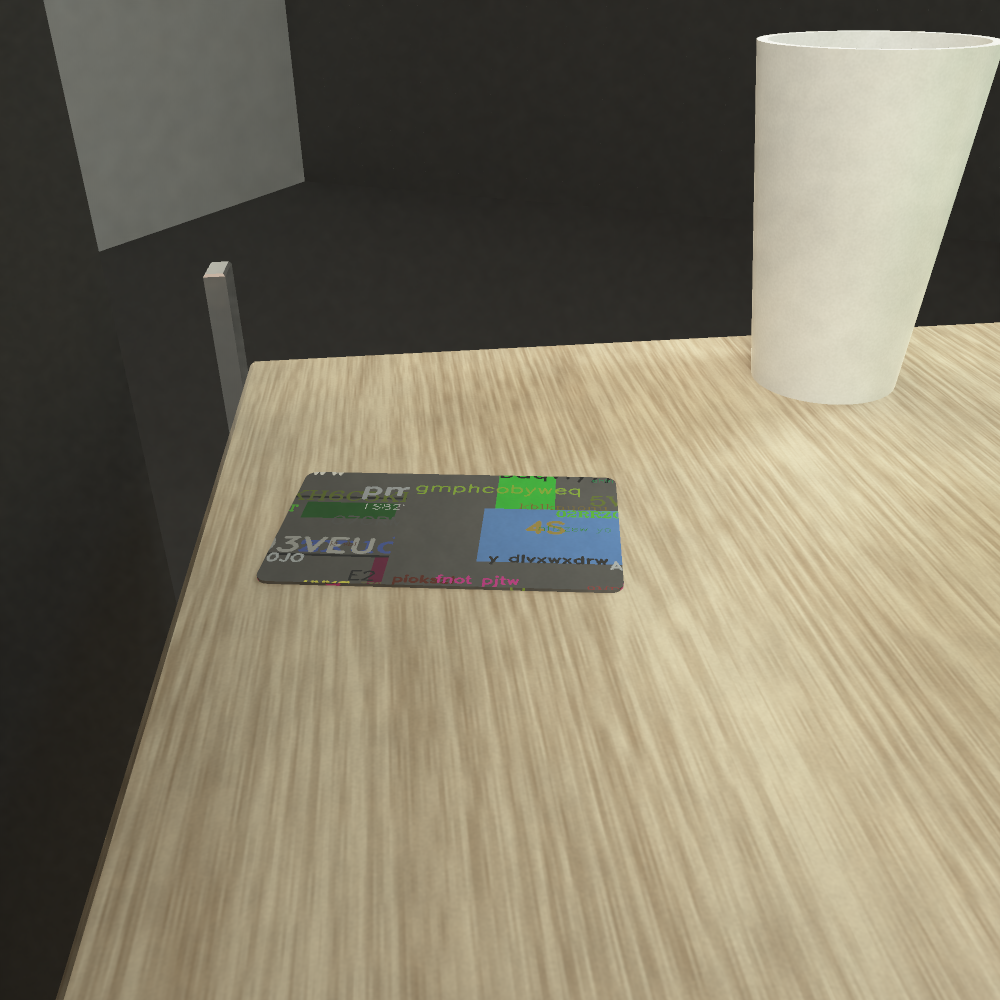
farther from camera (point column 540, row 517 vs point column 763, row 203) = Point column 763, row 203
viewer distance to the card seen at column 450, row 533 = 24.2 cm
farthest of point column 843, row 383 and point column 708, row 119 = Point column 708, row 119
